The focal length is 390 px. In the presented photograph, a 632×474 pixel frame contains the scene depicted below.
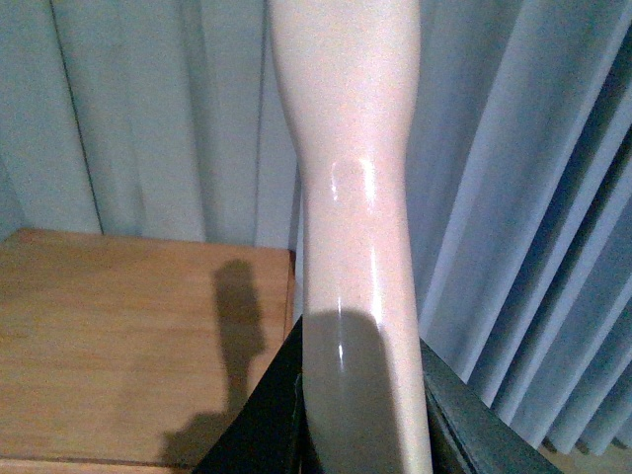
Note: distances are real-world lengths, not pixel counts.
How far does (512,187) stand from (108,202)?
68.1cm

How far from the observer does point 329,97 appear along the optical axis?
0.285 feet

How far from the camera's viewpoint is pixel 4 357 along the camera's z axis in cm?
46.6

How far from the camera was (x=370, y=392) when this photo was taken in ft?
0.22

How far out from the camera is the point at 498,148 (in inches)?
23.15

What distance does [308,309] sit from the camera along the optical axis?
77 mm

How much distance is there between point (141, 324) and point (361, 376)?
53.9 cm

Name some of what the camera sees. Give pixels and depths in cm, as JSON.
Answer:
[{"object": "cream handle", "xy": [346, 148], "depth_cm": 8.3}]

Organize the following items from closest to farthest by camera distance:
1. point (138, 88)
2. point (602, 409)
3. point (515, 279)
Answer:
point (138, 88)
point (515, 279)
point (602, 409)

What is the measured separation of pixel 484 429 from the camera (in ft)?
0.21

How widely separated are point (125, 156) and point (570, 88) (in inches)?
26.29

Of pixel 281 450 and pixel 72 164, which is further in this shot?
pixel 72 164

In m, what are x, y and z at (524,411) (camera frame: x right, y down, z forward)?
(0.502, 0.409, 0.938)

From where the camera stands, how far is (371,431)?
6.6 cm

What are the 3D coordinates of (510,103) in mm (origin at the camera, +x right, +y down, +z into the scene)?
(274, -195, 551)

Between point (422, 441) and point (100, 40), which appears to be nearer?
point (422, 441)

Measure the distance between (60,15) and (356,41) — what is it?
0.64 m

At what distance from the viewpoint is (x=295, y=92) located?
0.09m
